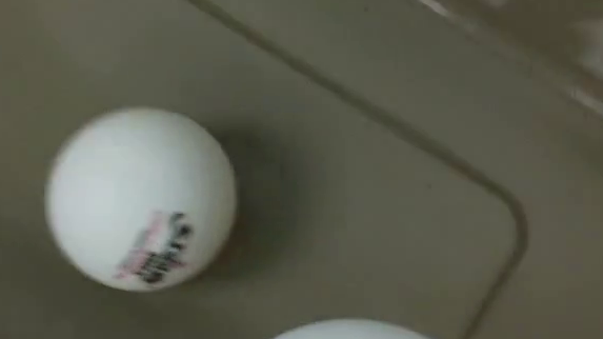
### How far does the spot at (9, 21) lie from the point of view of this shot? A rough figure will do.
10 in

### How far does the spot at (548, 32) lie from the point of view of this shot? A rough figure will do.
10 in

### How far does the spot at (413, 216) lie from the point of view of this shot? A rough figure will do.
9 in

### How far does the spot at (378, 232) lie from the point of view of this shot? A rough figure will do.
9 in

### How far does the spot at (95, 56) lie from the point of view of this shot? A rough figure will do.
10 in

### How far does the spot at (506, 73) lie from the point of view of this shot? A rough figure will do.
10 in

